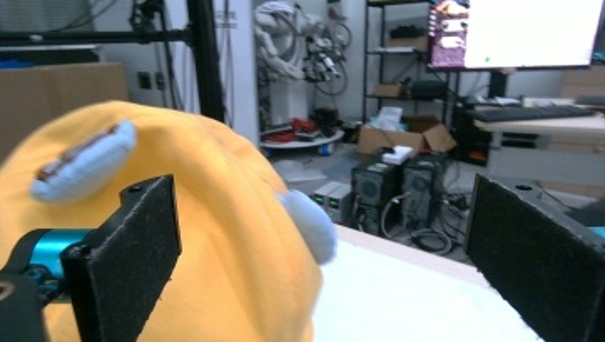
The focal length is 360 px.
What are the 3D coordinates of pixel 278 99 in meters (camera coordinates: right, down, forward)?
(-0.217, -0.627, 3.192)

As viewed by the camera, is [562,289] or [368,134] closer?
[562,289]

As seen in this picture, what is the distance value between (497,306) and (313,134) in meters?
2.73

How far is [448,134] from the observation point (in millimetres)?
2840

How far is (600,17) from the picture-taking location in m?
1.41

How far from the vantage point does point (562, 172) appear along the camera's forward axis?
5.649 ft

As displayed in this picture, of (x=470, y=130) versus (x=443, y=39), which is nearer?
(x=443, y=39)

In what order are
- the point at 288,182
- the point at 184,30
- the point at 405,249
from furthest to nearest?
1. the point at 288,182
2. the point at 184,30
3. the point at 405,249

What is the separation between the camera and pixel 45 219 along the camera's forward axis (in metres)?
0.16

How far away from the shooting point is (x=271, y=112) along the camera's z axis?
10.689 ft

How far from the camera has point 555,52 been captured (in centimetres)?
150.0

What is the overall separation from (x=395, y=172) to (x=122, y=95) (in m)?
1.45

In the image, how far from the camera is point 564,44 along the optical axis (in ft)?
4.86

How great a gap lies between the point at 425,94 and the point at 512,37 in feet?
4.73

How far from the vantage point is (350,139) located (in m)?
3.44

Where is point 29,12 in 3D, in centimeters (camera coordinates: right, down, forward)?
(-181.1, -105.3, 232.1)

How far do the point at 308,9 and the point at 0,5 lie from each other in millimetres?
2451

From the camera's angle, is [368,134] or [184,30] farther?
[368,134]

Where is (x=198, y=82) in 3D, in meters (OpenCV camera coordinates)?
(-0.433, -0.365, 1.486)

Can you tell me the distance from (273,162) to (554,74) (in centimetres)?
209.6

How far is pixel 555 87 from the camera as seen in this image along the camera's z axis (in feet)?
8.43

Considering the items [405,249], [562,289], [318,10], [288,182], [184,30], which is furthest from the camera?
[318,10]

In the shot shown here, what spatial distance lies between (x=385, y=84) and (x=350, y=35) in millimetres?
553
